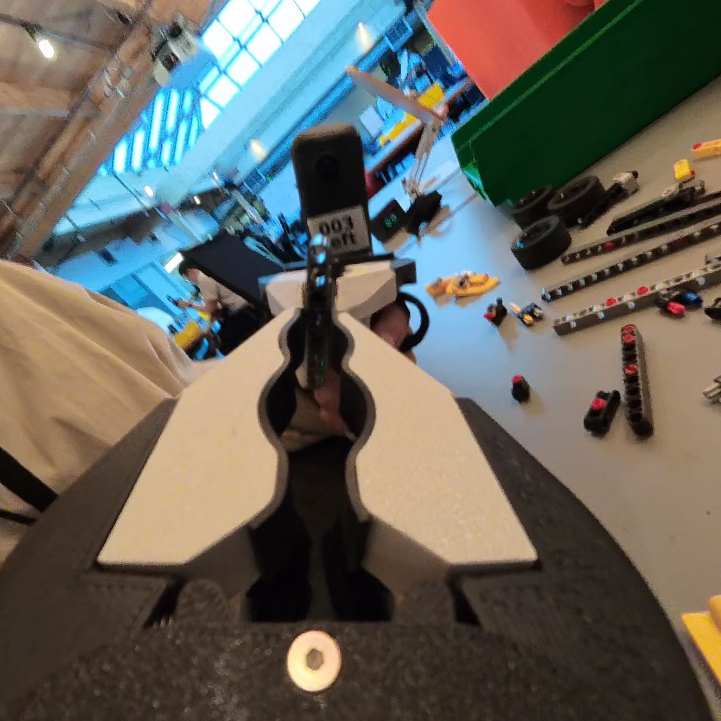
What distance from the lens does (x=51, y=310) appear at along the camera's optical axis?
1.169ft

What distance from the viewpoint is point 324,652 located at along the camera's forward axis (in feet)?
0.169

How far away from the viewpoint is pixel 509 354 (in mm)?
315

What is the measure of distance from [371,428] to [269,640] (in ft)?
0.147

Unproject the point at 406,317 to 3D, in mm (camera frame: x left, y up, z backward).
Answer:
(-23, 23, -243)

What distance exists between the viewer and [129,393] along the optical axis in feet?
1.131

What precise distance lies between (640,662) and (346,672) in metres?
0.036

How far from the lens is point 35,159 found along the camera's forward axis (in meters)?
4.567

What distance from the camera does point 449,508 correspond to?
73mm

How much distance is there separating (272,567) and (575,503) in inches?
9.09

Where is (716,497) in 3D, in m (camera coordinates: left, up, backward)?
(-0.122, -0.048, -0.165)

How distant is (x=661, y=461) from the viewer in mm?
187

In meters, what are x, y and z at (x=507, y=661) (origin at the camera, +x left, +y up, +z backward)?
(-0.016, -0.034, -0.051)

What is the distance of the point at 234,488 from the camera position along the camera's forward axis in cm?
7.3

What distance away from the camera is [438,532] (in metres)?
0.069
